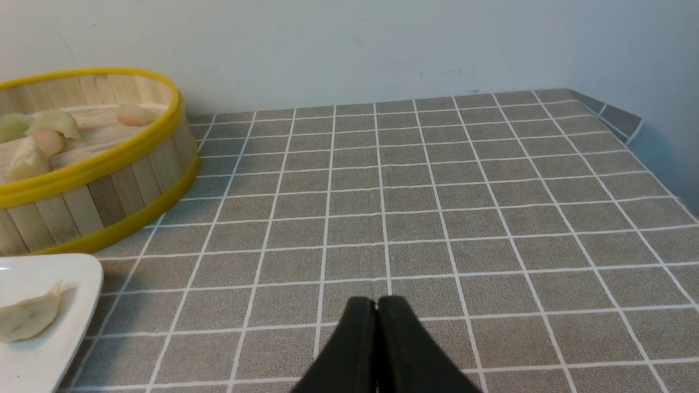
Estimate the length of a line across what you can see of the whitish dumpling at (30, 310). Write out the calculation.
Real span ≈ 2.2 cm
Opposite edges: (25, 299), (40, 332)
Span in pixels = √((40 - 25)² + (332 - 299)²) = 36 px
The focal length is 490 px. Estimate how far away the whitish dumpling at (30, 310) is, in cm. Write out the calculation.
Depth = focal length · real span / span in pixels = 490 · 2.2 / 36 = 29.9 cm
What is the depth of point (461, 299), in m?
0.326
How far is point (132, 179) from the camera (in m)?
0.396
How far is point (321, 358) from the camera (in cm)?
8.7
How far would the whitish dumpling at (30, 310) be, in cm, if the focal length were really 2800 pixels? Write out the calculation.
Depth = focal length · real span / span in pixels = 2800 · 2.2 / 36 = 171.1 cm
